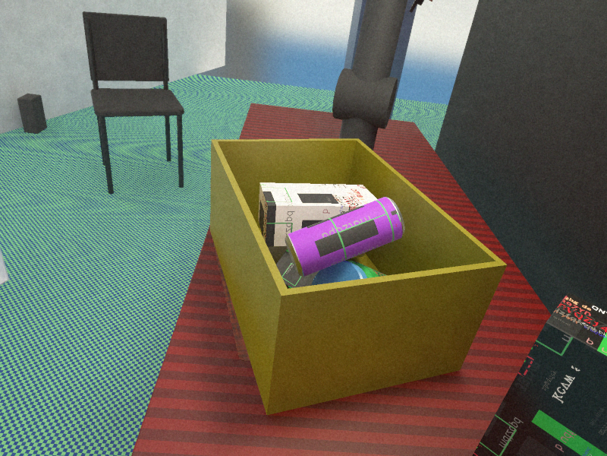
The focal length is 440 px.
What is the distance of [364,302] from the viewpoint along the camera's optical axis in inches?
16.99

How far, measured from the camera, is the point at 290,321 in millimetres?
410

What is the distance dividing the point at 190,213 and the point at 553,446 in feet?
6.955

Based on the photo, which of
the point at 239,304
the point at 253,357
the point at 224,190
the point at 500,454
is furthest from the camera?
the point at 224,190

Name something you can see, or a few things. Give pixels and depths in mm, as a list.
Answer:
- can [344, 235]: 490 mm

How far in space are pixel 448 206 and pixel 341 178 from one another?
313mm

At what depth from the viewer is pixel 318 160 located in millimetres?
763

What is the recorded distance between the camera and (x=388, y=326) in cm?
46.5

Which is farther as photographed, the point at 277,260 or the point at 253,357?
the point at 277,260

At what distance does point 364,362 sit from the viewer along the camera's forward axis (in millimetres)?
486

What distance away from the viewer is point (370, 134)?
3.152ft

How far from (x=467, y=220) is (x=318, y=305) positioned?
2.048 ft

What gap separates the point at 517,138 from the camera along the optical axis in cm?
102.9

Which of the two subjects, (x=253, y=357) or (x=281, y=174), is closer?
(x=253, y=357)

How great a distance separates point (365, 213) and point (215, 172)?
0.281 m

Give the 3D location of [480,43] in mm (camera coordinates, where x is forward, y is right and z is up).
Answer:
(1282, 521, 541)

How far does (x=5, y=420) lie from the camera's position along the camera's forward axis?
123.8 cm

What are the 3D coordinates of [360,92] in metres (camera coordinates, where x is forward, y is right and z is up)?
(0.903, 0.117, 0.281)
